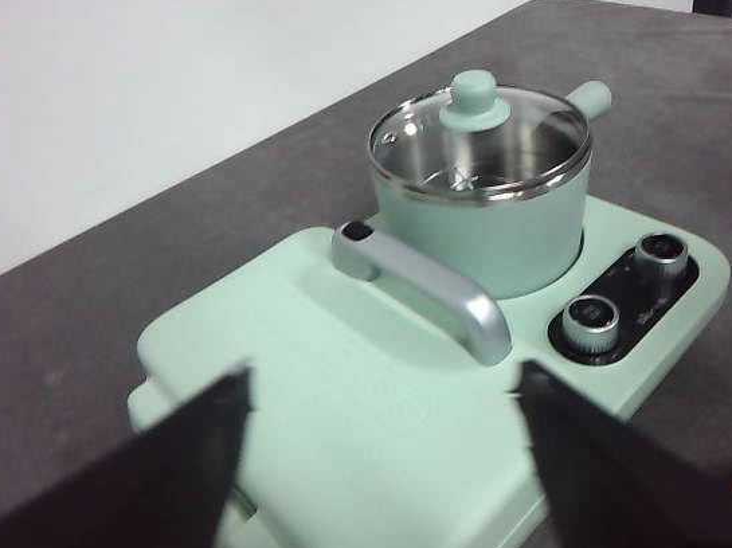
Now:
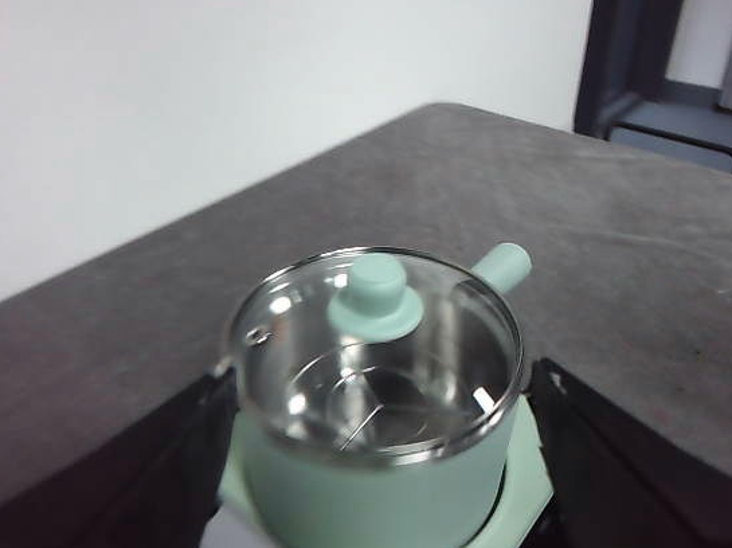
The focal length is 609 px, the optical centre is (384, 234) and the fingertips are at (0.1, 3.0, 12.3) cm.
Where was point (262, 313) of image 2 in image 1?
[394, 125]
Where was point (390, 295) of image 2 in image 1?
[483, 95]
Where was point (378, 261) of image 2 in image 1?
[474, 72]
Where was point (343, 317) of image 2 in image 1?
[450, 119]
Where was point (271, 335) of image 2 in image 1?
[400, 137]
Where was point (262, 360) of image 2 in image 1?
[397, 162]
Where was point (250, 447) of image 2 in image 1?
[394, 208]
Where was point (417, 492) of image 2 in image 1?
[510, 226]
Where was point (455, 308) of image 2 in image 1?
[539, 122]
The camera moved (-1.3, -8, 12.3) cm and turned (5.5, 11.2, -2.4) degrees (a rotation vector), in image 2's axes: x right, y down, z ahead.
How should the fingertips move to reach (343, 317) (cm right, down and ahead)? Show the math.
Same point in image 1: (450, 119)
Lens distortion: small
With the camera's turn undone = (450, 119) rotated by (-5.5, -11.2, 2.4) degrees = (334, 179)
Disparity in y = 179 - 317 = -138 px
Pixels from centre = 179 - 234 = -55 px
Depth = (focal length * move down - pixels from centre * move ahead) / disparity = (609 * (-8) - (-55) * 12.3) / (-138) = (-4872 - (-676.5)) / (-138) = -4195.5 / (-138) = 30.4 cm
Right of the camera = (x - centre x) * depth / focal length = (343 - 384) * 30.4 / 609 = -2.0 cm
Down from the camera = (y - centre y) * depth / focal length = (317 - 234) * 30.4 / 609 = 4.1 cm
From the fingertips = (right, down, depth) - fingertips = (-2.0, 4.1, 30.4) - (0.1, 3.0, 12.3) = (-2.1, 1.1, 18.1) cm
Would the fingertips close on that exact spot? no
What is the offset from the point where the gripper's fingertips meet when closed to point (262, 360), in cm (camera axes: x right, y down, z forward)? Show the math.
Same point in image 1: (397, 162)
Lens distortion: small
With the camera's turn undone = (397, 162) rotated by (-5.5, -11.2, 2.4) degrees = (279, 218)
Disparity in y = 218 - 360 = -142 px
Pixels from centre = 218 - 234 = -16 px
Depth = (focal length * move down - pixels from centre * move ahead) / disparity = (609 * (-8) - (-16) * 12.3) / (-142) = (-4872 - (-196.8)) / (-142) = -4675.2 / (-142) = 32.9 cm
Right of the camera = (x - centre x) * depth / focal length = (262 - 384) * 32.9 / 609 = -6.6 cm
Down from the camera = (y - centre y) * depth / focal length = (360 - 234) * 32.9 / 609 = 6.8 cm
From the fingertips = (right, down, depth) - fingertips = (-6.6, 6.8, 32.9) - (0.1, 3.0, 12.3) = (-6.7, 3.8, 20.6) cm
Would the fingertips close on that exact spot? no
